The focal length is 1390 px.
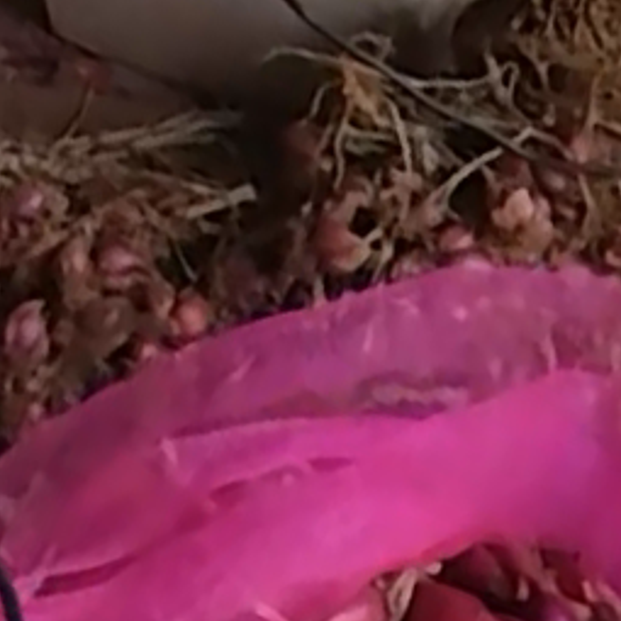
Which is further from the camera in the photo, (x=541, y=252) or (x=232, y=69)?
(x=232, y=69)

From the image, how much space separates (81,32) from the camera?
1472mm

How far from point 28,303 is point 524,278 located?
1.139ft

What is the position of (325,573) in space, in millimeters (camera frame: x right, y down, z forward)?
(5, 88, 473)

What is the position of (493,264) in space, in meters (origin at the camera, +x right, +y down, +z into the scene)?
(0.122, -0.031, 0.930)

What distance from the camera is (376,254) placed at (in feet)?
3.115

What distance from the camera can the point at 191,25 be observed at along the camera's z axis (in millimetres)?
1328

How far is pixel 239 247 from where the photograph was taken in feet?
3.305

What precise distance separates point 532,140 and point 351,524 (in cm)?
51.4

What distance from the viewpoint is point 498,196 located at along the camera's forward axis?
92.4cm

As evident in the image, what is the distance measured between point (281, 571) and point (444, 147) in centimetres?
57.0

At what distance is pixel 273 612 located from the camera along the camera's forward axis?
47.4cm

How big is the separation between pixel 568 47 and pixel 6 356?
0.463 meters

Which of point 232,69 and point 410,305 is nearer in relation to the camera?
point 410,305

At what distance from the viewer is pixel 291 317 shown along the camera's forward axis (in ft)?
3.210

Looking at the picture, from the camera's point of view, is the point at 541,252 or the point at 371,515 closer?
the point at 371,515

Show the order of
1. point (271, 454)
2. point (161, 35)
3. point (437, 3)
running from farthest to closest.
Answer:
point (161, 35), point (437, 3), point (271, 454)

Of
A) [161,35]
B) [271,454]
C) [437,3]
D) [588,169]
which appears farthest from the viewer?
[161,35]

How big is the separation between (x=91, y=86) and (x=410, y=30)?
1.270 ft

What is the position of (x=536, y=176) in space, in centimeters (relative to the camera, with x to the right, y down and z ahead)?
(15.4, -9.1, 94.0)

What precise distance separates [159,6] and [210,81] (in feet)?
0.299

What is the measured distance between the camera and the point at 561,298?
929 mm

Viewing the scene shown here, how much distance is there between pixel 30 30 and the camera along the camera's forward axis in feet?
4.965
